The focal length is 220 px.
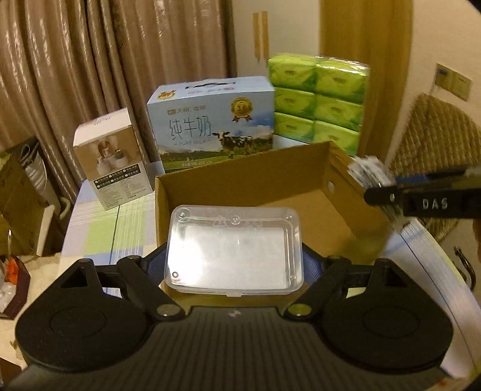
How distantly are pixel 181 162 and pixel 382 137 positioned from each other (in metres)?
0.862

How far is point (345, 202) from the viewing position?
1.317 feet

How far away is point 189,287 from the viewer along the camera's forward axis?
115 millimetres

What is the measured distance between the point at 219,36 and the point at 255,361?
4.551ft

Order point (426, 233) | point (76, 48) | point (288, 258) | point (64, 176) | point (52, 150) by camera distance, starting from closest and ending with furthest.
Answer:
point (288, 258), point (426, 233), point (76, 48), point (52, 150), point (64, 176)

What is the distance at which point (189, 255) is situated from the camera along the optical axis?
0.126m

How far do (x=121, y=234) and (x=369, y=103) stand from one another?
87.6cm

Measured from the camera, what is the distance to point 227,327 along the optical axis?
0.053 metres

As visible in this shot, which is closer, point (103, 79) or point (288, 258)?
point (288, 258)

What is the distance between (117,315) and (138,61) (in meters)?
1.337

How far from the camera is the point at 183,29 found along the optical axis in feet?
3.278

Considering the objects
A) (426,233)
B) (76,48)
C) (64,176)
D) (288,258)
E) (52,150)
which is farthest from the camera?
(64,176)

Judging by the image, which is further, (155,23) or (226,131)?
(155,23)

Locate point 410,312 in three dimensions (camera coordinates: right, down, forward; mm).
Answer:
(55, 38, 46)

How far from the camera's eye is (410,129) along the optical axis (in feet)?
2.199

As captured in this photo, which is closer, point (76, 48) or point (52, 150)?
point (76, 48)

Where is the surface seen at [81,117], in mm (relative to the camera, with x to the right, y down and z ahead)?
(-945, -464, 1099)

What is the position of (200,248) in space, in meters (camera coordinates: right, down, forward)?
(-0.021, 0.033, 0.128)

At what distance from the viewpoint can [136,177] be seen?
0.465 m

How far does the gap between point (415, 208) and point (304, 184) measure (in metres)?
0.326

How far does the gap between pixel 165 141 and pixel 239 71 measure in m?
0.954

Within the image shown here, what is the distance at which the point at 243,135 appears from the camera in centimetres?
49.0

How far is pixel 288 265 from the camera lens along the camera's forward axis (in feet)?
0.399
